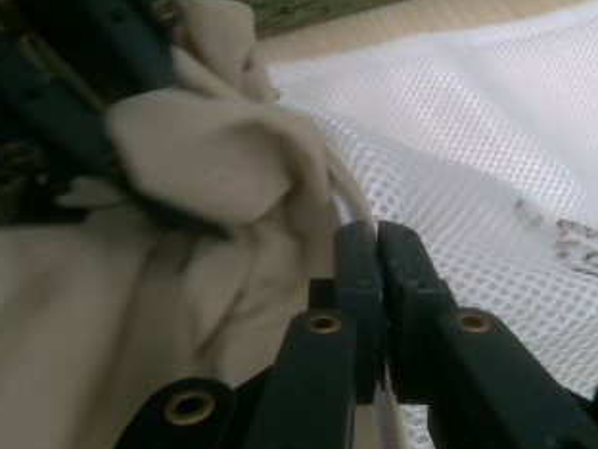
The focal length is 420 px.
From this vantage point, how far off is the spot at pixel (560, 334)? Use meters. Just the number.

0.201

how far away is the spot at pixel (232, 240) from the camera in this shot
Use meters. Just the number.

0.169

what is distance between the spot at pixel (100, 52) and the spot at pixel (560, 334)
Use meters. Just the number.

0.234

Verify: the spot at pixel (102, 288) has smaller depth from the camera than the spot at pixel (100, 52).

No.

What's the depth to the spot at pixel (58, 330)? Use meters. Just the number.

0.150

Which is at a greater distance from the camera, the spot at pixel (554, 50) or the spot at pixel (422, 384)?

spot at pixel (554, 50)

